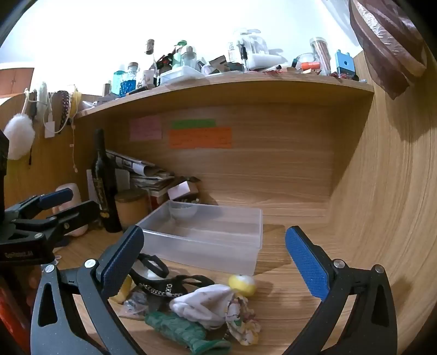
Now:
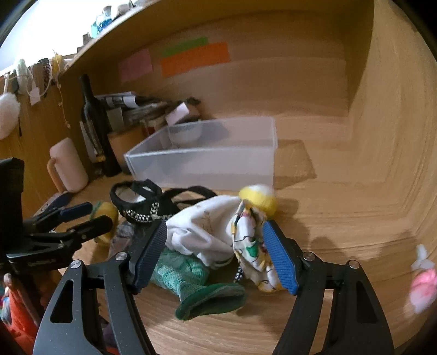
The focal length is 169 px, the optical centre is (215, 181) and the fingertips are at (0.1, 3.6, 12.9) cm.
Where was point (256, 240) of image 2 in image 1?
[240, 317]
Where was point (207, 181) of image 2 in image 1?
[200, 260]
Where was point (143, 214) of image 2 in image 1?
[159, 290]
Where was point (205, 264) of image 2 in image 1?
[205, 327]
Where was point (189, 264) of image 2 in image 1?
[194, 327]
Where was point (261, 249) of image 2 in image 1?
[243, 321]
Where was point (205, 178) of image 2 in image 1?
[199, 257]
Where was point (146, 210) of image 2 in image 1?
[161, 288]
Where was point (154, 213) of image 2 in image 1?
[168, 291]
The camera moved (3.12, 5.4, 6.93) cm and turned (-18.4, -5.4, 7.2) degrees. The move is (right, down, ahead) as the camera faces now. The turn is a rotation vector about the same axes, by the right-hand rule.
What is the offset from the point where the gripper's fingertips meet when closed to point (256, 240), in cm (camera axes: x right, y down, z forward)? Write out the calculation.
Match in image 1: (240, 317)
Lens distortion: too large to triangulate
Depth by eye: about 11.4 cm
Right of the camera: about 3.0 cm
Down from the camera: about 4.3 cm
From the fingertips = (right, down, depth) - fingertips = (3.0, 4.3, 11.4) - (0.1, 3.6, 12.9) = (2.9, 0.7, -1.5) cm
If I closed now, would that point be between the fingertips? maybe
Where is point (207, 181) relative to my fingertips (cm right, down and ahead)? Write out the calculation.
Match in image 1: (200, 260)
Lens distortion: too large to triangulate
Depth by eye: about 25.8 cm
Right of the camera = (x - centre x) * depth / focal length = (207 - 215) * 25.8 / 169 = -1.2 cm
Down from the camera = (y - centre y) * depth / focal length = (181 - 181) * 25.8 / 169 = 0.0 cm
From the fingertips = (right, down, depth) - fingertips = (-1.2, 0.0, 25.8) - (0.1, 3.6, 12.9) = (-1.3, -3.6, 12.9) cm
If I closed now, would that point be between the fingertips? no
